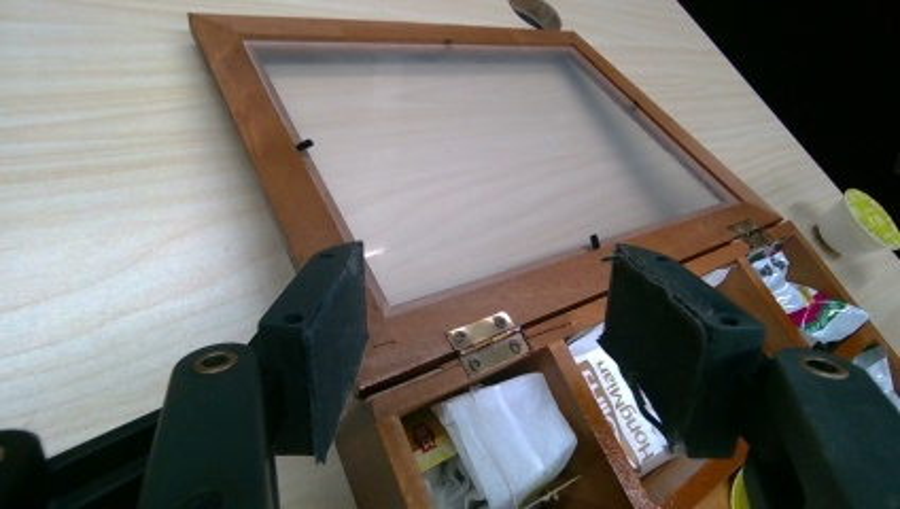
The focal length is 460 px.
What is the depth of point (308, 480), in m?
0.15
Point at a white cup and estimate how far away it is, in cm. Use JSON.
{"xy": [854, 227], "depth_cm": 34.3}
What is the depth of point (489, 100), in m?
0.29
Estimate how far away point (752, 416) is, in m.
0.07
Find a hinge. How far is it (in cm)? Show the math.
Pixel: (489, 342)
Edge pixels: (479, 320), (498, 365)
Size in the image = √((498 - 479)² + (365 - 320)²) = 49 px
Actual size ≈ 1.5 cm
Depth = focal length · actual size / size in the image = 460 · 1.5 / 49 = 14.1 cm
